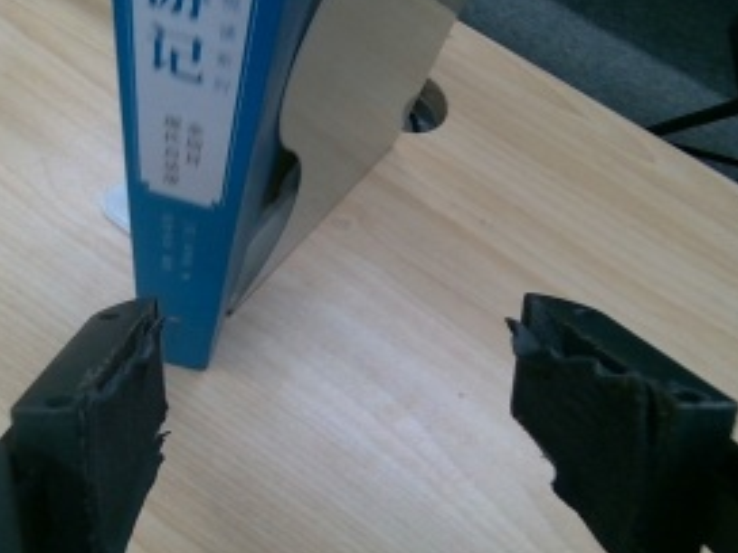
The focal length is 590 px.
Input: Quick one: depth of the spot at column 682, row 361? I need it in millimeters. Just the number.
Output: 314
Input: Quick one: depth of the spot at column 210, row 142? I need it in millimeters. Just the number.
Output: 118
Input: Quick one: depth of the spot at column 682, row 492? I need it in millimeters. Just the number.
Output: 73
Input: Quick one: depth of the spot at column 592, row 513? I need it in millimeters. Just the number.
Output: 83
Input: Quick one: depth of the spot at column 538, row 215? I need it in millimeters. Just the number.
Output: 332
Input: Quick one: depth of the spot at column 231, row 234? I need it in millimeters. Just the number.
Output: 146
